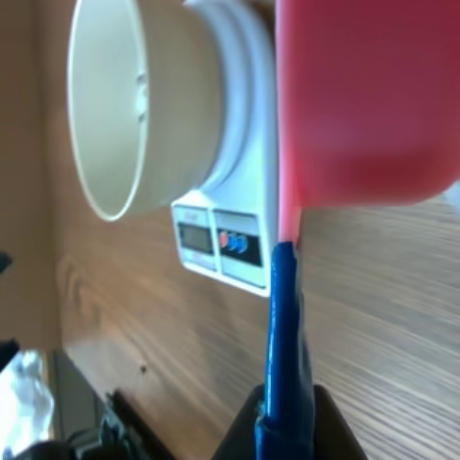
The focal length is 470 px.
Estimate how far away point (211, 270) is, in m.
0.406
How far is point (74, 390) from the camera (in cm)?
214.4
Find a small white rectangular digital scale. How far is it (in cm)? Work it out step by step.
Pixel: (224, 213)
Edges: (220, 280), (238, 2)
Apparent span = √((238 - 220)² + (280 - 2)²) = 279 px
True span ≈ 21.0 cm
Distance = focal length · true span / apparent span = 470 · 21.0 / 279 = 35.4 cm
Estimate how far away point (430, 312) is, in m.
0.250
